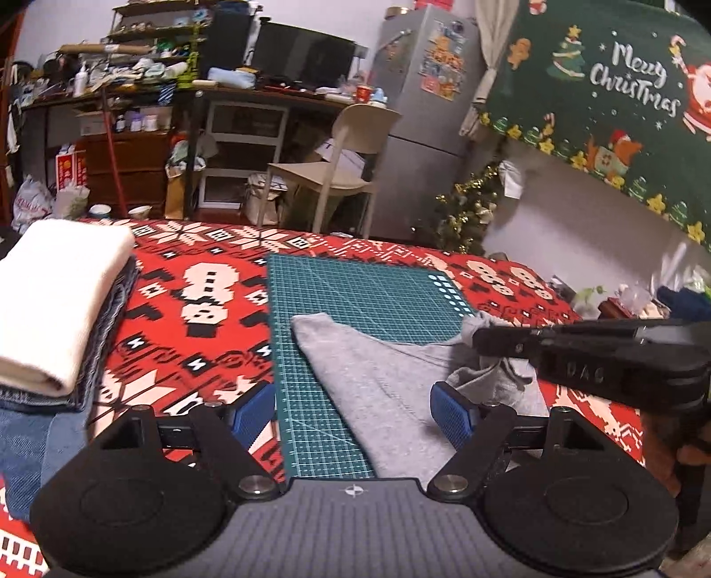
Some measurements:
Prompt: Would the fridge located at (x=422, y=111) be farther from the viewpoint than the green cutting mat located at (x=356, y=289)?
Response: yes

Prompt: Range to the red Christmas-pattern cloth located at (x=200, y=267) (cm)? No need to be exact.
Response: 39

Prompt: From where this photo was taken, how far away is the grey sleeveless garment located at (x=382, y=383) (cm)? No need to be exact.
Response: 29

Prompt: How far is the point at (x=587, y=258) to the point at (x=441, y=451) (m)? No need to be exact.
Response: 1.31

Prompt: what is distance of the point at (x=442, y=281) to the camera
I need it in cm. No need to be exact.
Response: 53

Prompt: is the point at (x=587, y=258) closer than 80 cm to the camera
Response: no

